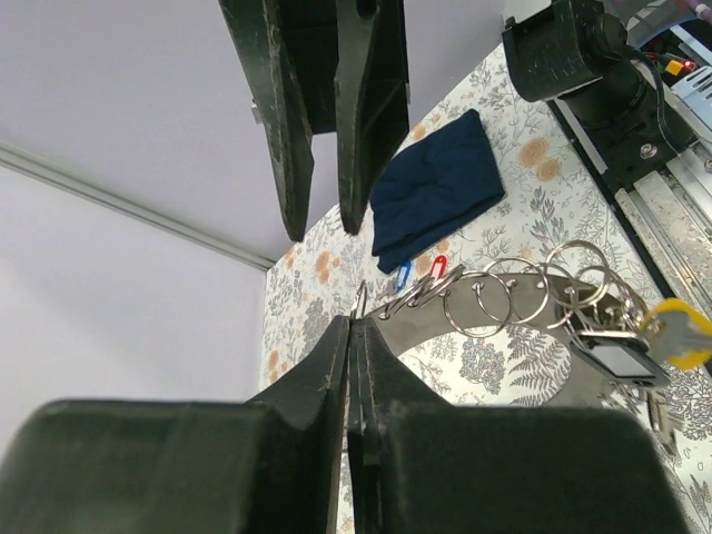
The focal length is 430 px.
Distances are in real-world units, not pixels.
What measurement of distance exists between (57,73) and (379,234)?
1.918 ft

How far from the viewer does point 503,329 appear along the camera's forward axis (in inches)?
18.01

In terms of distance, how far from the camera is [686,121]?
394 millimetres

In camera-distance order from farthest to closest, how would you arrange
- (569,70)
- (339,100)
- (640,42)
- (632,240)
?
1. (640,42)
2. (632,240)
3. (569,70)
4. (339,100)

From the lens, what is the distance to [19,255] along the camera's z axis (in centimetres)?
73.3

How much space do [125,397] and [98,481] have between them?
2.680 ft

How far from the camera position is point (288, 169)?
158 mm

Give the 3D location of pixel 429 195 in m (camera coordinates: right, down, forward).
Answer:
(0.101, -0.110, 0.614)

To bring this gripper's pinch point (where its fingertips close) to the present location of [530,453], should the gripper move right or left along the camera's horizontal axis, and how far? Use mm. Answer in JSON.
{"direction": "right", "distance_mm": 16}

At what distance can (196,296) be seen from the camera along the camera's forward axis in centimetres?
92.0

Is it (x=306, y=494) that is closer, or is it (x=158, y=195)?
(x=306, y=494)

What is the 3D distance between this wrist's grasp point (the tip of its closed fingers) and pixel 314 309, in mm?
667

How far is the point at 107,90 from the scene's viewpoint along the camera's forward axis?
721mm

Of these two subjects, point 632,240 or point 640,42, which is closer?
point 632,240

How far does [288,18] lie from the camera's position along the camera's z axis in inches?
6.84

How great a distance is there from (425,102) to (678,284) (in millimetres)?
551

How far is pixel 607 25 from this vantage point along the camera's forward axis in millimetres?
352

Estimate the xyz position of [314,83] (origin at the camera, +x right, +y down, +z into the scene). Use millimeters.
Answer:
(-20, -84, 191)

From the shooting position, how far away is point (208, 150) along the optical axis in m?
0.827

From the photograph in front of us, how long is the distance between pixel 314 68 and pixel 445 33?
601 millimetres

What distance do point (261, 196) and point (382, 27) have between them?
2.583 feet

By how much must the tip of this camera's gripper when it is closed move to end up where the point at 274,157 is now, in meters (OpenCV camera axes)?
(-0.027, -0.061, 0.009)

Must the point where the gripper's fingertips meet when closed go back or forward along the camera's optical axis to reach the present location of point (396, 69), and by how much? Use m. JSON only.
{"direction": "forward", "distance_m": 0.036}

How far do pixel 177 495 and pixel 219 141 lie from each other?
86.6 cm

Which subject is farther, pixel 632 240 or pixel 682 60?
pixel 682 60

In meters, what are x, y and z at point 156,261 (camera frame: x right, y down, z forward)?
(-0.423, -0.022, 0.900)

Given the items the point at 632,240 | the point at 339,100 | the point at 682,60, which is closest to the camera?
the point at 339,100
